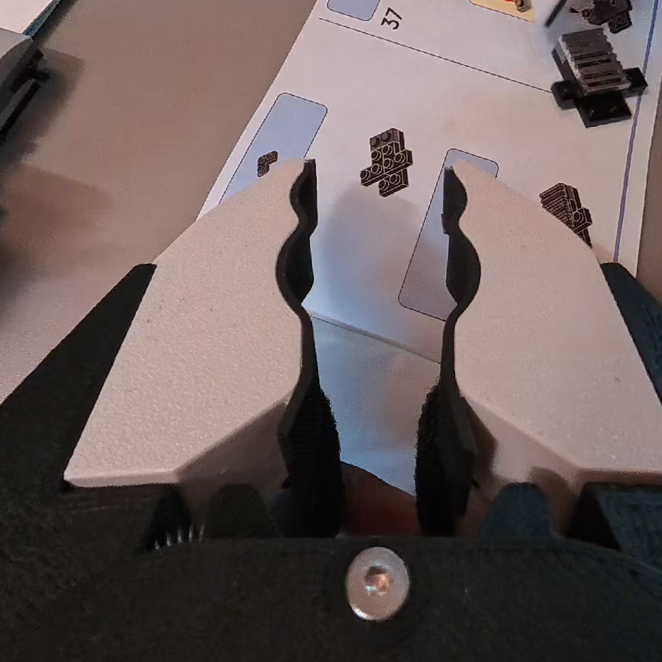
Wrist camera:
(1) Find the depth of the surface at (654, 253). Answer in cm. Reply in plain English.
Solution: Somewhere near 15.8 centimetres.
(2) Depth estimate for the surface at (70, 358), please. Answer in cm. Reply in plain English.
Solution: Close to 8.3 centimetres.
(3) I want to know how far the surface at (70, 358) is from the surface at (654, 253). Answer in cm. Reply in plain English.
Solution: approx 15.7 centimetres
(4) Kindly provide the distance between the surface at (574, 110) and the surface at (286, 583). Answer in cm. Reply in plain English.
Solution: About 17.0 centimetres.
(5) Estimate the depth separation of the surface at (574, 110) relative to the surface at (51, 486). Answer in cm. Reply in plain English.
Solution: It's 9.7 centimetres deeper.
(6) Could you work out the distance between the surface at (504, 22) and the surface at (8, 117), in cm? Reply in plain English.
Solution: I get 16.8 centimetres.
